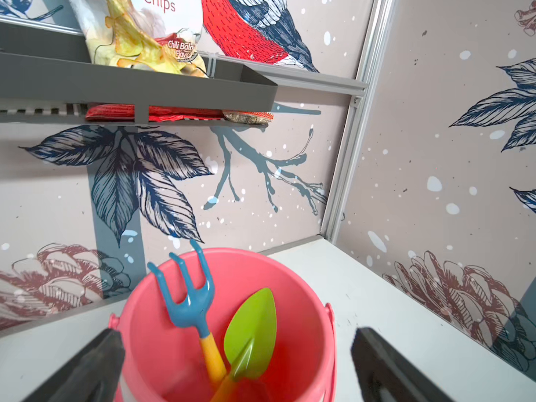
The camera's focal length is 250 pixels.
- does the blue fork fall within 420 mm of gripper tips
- Yep
